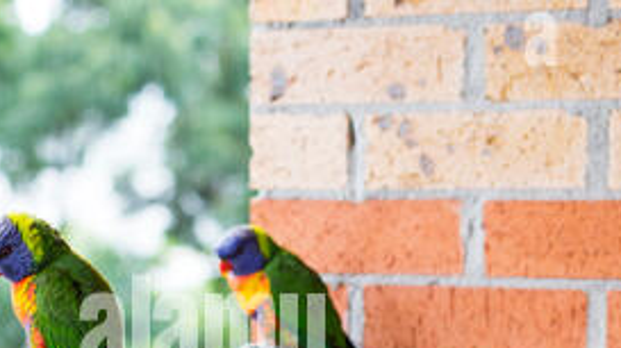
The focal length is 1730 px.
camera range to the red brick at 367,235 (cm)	173
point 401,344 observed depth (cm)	173
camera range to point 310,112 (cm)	173
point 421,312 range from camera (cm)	172
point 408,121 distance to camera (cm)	170
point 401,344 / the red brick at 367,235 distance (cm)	11
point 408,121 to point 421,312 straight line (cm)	19
